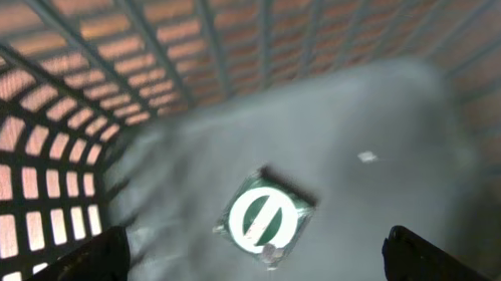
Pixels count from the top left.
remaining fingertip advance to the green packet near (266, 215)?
155 millimeters
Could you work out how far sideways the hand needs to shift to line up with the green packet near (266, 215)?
right: 11 millimeters
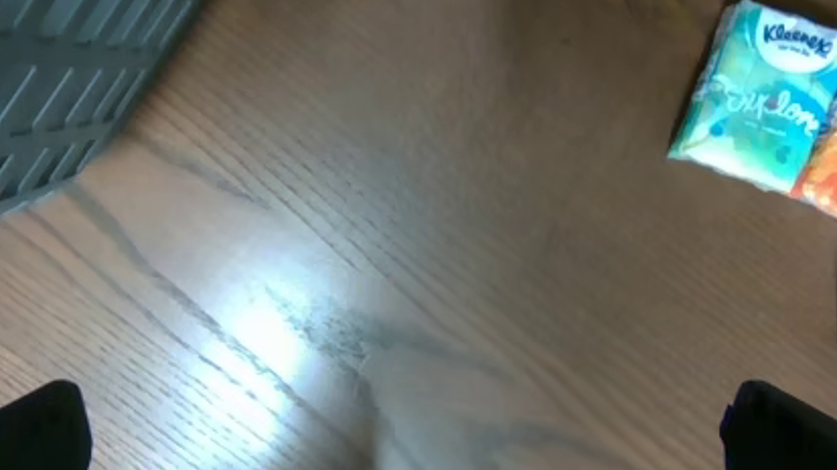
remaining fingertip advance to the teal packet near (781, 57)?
207 millimeters
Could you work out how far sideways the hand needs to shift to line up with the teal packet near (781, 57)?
right: 164 millimeters
